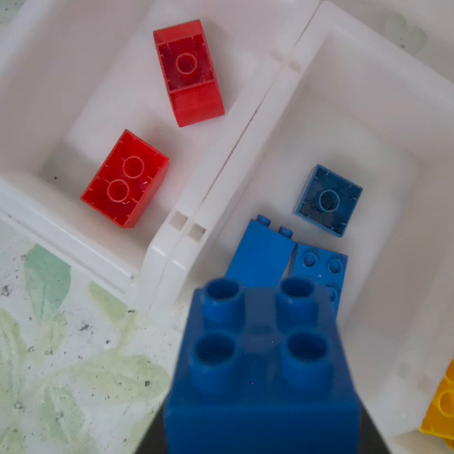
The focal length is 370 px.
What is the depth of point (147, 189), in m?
0.220
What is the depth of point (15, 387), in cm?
23.1
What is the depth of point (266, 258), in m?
0.227
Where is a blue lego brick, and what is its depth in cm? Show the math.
Pixel: (263, 402)
Opposite edges: (172, 382), (351, 382)
Size in the image = 351 − 172 = 179 px
Actual size ≈ 3.1 cm
Depth = focal length × actual size / size in the image = 370 × 3.1 / 179 = 6.4 cm
